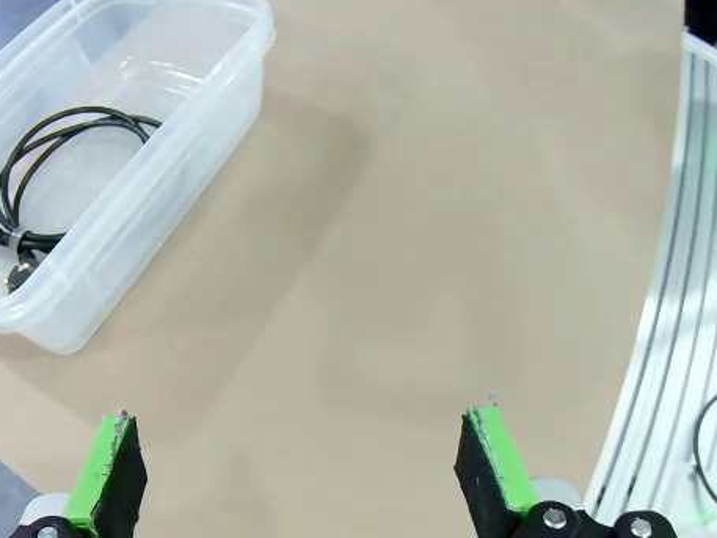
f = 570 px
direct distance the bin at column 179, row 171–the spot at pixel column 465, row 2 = 0.43 metres
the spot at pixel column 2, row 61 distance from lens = 0.40 metres
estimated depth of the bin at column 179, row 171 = 0.40 metres
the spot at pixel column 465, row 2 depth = 0.63 metres
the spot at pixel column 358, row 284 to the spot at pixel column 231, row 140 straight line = 0.17 metres
